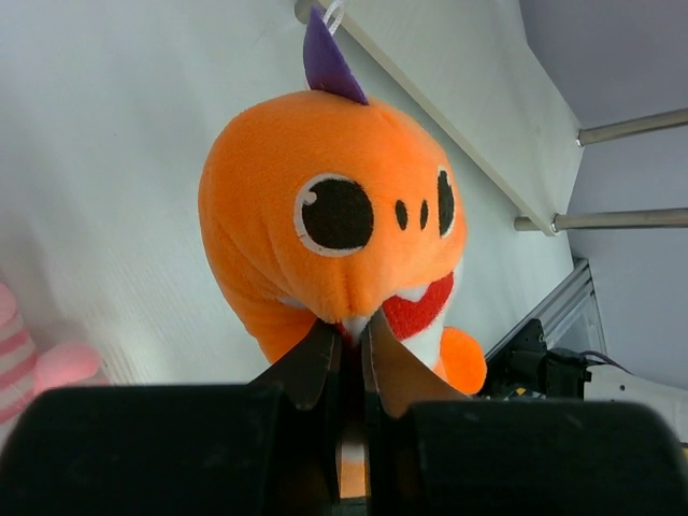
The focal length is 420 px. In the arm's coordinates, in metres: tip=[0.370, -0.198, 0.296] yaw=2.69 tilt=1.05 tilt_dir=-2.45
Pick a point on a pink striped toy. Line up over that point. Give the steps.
Pink striped toy: at (29, 373)
Where the gripper would land: (172, 289)
Error right in the picture ≈ -0.100 m
Error up in the picture ≈ -0.051 m
Picture right, in the arm's axes = (cos(yaw), sin(yaw)) = (cos(2.69), sin(2.69)) = (-0.900, 0.436)
Picture up, in the arm's axes = (-sin(yaw), cos(yaw)) = (-0.436, -0.900)
Move = error right × picture right + error up × picture up = -0.100 × (-0.900, 0.436) + (-0.051) × (-0.436, -0.900) = (0.112, 0.002) m
New position = tip + move = (0.370, -0.198) + (0.112, 0.002) = (0.482, -0.196) m
Distance to move = √(0.112² + 0.002²) = 0.112 m
Lined up before the move (within 0.02 m)? 0.112 ≥ 0.02, so no
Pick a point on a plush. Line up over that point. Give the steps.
Plush: at (330, 209)
Where the gripper would land: (172, 289)
Error right in the picture ≈ -0.027 m (measured parallel to the ground, though from here the point appears right of the landing spot)
Error up in the picture ≈ 0.031 m
Picture right, in the arm's axes = (cos(yaw), sin(yaw)) = (cos(2.69), sin(2.69)) = (-0.900, 0.436)
Picture up, in the arm's axes = (-sin(yaw), cos(yaw)) = (-0.436, -0.900)
Move = error right × picture right + error up × picture up = -0.027 × (-0.900, 0.436) + 0.031 × (-0.436, -0.900) = (0.011, -0.040) m
New position = tip + move = (0.370, -0.198) + (0.011, -0.040) = (0.381, -0.238) m
Distance to move = √(0.011² + (-0.040)²) = 0.041 m
Lined up before the move (within 0.02 m)? 0.041 ≥ 0.02, so no
